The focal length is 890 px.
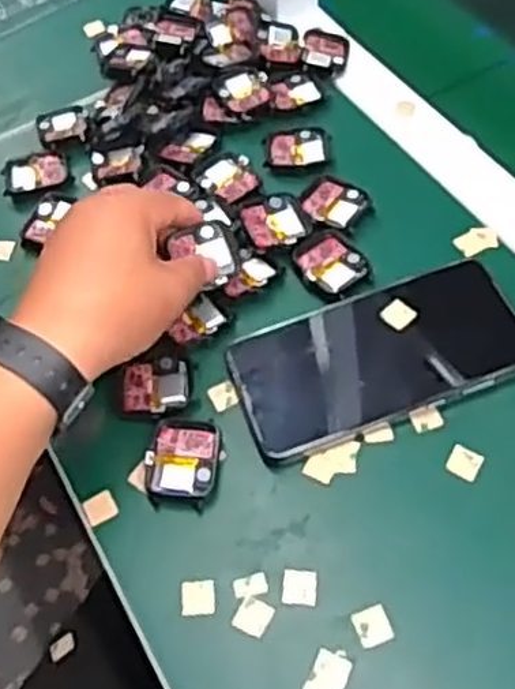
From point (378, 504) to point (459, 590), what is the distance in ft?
0.180

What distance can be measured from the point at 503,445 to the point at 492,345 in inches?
2.18

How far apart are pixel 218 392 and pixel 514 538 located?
0.171m

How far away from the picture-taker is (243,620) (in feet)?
1.471

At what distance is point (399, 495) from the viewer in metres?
0.476

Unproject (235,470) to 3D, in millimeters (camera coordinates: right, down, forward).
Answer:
(-12, 64, 488)

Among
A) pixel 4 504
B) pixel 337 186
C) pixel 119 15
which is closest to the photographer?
pixel 4 504

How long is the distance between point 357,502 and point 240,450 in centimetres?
6.7

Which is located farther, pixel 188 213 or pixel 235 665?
pixel 188 213

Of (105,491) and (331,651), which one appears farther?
(105,491)

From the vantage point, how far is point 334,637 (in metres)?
0.442

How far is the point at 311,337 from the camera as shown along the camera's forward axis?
522 mm

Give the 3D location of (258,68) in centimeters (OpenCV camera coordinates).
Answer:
(0.0, -20.5, 63.6)

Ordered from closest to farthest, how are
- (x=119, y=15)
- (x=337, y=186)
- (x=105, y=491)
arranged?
(x=105, y=491) → (x=337, y=186) → (x=119, y=15)

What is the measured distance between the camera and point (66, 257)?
443mm

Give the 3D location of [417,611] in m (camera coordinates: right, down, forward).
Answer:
(0.075, 0.122, 0.447)

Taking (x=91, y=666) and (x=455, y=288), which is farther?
(x=91, y=666)

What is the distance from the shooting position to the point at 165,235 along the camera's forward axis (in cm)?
51.8

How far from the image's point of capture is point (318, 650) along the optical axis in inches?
17.33

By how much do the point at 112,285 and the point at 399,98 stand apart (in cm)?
29.7

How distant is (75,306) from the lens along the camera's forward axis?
1.399 ft

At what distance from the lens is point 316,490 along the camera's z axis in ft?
1.572

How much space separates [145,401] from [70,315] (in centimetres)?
9.4
